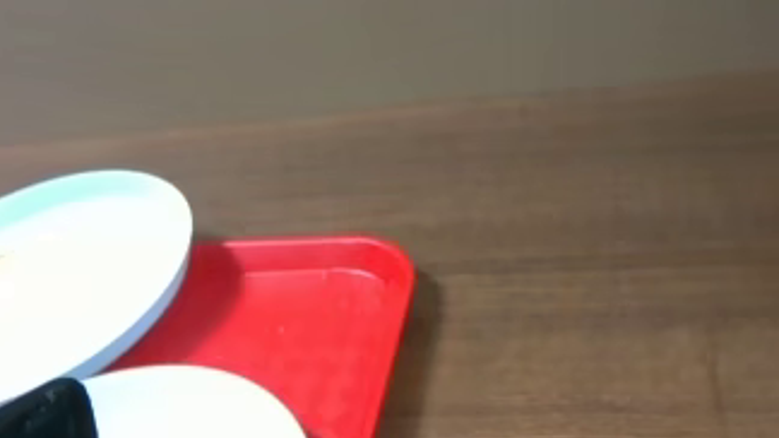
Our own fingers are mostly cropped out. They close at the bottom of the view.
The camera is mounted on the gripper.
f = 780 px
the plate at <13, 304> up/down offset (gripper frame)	down: 8 inches
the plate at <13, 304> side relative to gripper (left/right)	left
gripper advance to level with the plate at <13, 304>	11 inches
